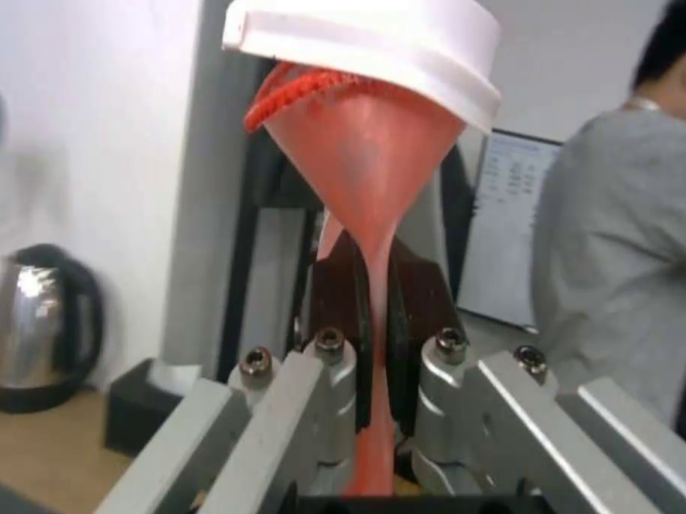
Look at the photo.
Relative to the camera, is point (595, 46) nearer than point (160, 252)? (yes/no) no
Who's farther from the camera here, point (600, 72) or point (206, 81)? point (600, 72)
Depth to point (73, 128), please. 78.1 centimeters
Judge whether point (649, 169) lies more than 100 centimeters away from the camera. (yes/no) no
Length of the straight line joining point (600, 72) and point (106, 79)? 285.3 centimeters
